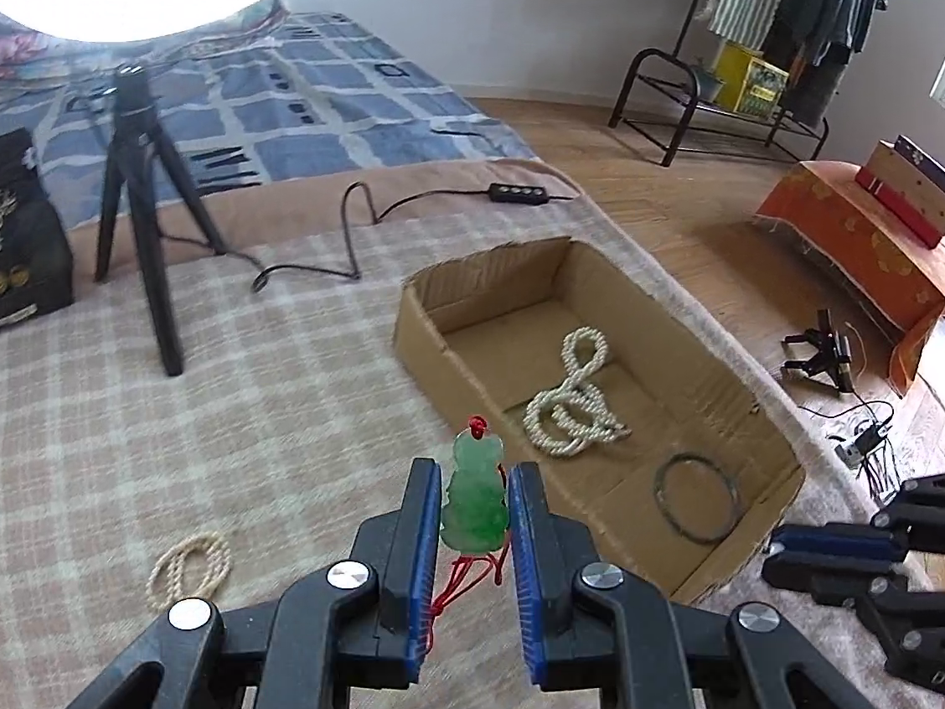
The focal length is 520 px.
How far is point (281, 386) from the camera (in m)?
0.324
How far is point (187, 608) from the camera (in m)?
0.066
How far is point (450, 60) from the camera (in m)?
1.605
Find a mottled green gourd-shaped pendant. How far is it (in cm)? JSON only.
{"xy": [474, 521], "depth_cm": 11.6}
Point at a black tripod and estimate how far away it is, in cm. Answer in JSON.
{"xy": [139, 139], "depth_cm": 25.6}
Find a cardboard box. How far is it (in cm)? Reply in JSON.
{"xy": [483, 321], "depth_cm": 40.3}
